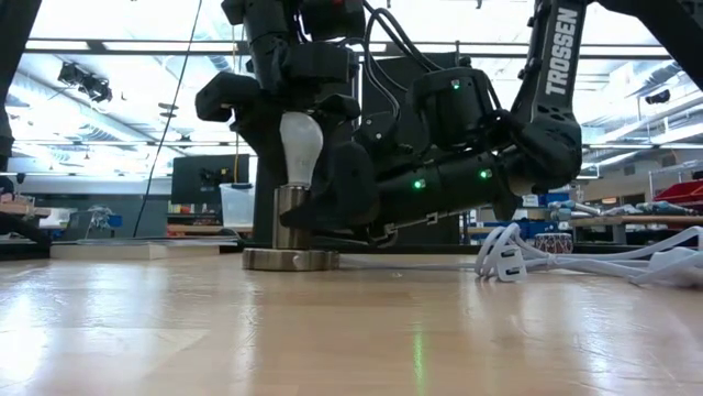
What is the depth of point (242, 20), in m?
0.41
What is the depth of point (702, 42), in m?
0.36
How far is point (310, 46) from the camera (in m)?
0.33
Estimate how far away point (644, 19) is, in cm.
38.9
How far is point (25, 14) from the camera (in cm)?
40.1
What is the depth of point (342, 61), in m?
0.35
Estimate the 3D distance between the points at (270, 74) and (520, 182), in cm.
26.9
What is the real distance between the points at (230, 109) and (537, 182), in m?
0.31
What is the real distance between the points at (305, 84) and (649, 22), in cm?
37.7
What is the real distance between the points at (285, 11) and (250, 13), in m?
0.04
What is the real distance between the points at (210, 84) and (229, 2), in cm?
12.7
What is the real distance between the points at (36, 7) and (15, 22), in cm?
3.3
